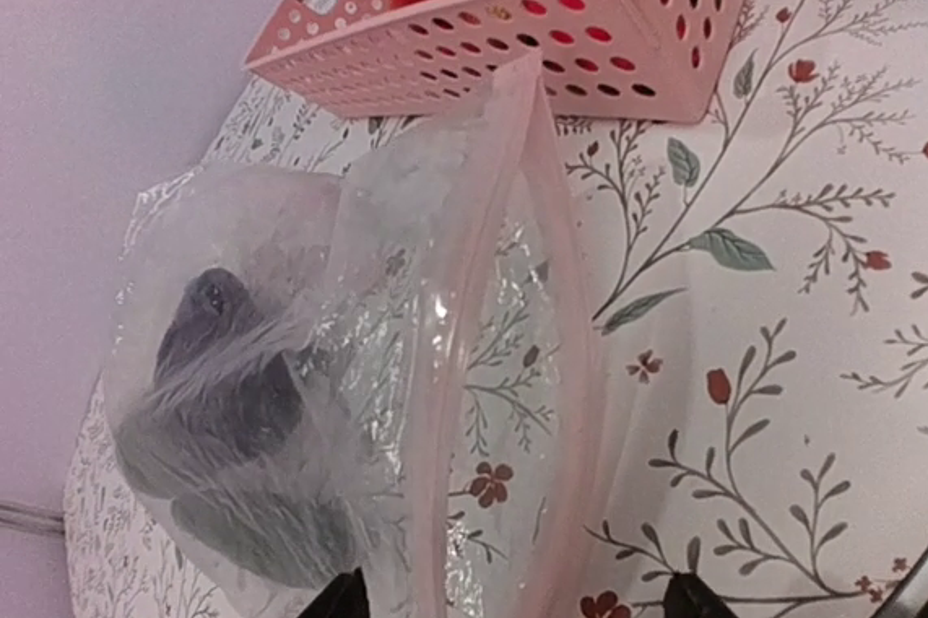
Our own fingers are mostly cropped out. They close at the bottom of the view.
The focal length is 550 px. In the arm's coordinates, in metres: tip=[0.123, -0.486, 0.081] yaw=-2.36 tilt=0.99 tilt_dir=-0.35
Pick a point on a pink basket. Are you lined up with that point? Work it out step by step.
Pink basket: pixel (629, 26)
Where the gripper would land, going straight down: (651, 578)
Gap right in the picture ≈ 0.033 m (measured parallel to the ground, though from here the point appears left of the landing spot)
Gap up in the picture ≈ 0.147 m
Picture right, in the arm's axes = (cos(yaw), sin(yaw)) = (cos(-2.36), sin(-2.36)) = (-0.710, -0.704)
Picture up, in the arm's axes = (-sin(yaw), cos(yaw)) = (0.704, -0.710)
Move = gap right × picture right + gap up × picture up = 0.033 × (-0.710, -0.704) + 0.147 × (0.704, -0.710) = (0.080, -0.128) m
Target = tip + move = (0.123, -0.486) + (0.080, -0.128) = (0.203, -0.614) m
Length of the move = √(0.080² + (-0.128)²) = 0.151 m
Lined up (within 0.02 m)? 0.151 ≥ 0.02, so no
